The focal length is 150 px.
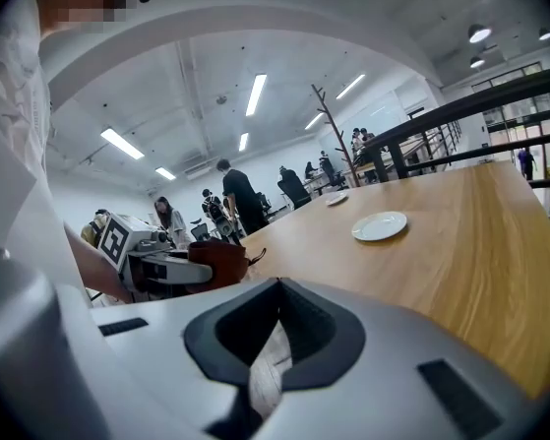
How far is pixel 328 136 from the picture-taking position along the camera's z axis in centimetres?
454.1

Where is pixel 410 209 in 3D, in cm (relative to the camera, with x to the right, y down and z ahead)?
(40.2, -2.4, 34.7)

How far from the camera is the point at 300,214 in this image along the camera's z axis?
947 millimetres

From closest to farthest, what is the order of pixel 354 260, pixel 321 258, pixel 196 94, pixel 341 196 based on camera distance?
pixel 354 260, pixel 321 258, pixel 341 196, pixel 196 94

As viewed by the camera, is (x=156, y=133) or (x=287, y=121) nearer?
(x=156, y=133)

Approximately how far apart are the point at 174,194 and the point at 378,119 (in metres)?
6.799

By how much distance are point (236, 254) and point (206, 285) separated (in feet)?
0.193

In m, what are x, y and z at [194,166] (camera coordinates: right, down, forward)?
(-2.600, -1.666, 4.235)

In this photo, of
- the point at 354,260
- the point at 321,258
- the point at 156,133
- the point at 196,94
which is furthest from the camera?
the point at 156,133

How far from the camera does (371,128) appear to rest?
352.2 cm

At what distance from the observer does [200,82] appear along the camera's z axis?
1838 mm

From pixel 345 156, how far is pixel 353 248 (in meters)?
1.050

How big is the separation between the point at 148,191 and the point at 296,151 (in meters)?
5.201

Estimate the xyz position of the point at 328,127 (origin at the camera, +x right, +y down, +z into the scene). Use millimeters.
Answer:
(1854, -3190, 4409)

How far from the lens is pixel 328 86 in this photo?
325.7 centimetres

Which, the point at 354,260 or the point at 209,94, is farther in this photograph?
the point at 209,94

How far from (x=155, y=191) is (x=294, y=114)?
5.352m

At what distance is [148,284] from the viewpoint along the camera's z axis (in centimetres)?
16.8

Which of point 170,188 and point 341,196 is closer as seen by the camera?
point 341,196

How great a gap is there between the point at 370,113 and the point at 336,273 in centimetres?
525.2

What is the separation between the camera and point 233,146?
4520 millimetres

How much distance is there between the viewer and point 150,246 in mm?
188

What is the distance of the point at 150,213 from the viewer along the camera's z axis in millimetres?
3915
